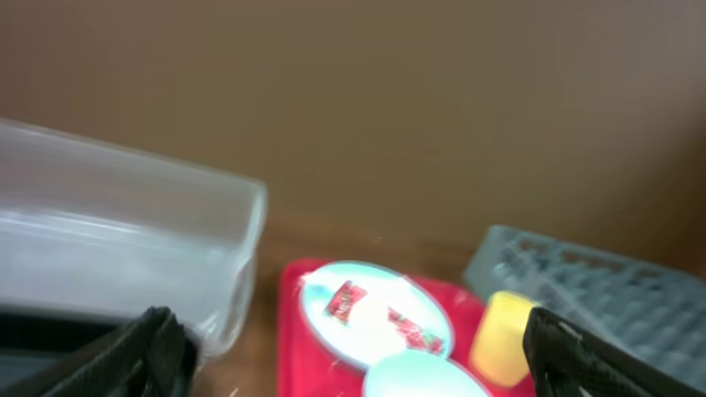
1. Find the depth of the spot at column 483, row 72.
It's about 601 mm away.
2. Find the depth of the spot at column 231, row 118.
It's about 564 mm away.
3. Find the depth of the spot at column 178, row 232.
It's about 471 mm away.
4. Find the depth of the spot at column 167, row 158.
It's about 572 mm away.
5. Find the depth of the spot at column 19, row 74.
It's about 496 mm away.
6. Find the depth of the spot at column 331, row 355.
It's about 366 mm away.
